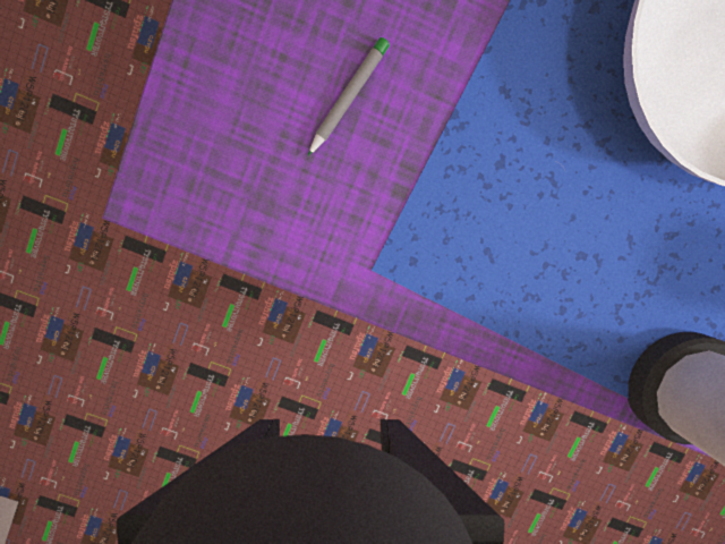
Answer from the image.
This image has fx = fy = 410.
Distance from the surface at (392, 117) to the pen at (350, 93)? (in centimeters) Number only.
3.5
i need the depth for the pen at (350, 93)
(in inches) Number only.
11.3
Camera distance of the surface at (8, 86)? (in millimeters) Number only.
940
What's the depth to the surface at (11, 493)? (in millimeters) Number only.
1096
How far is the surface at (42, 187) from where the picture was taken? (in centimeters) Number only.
97.7
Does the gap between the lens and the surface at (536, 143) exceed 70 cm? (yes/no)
no
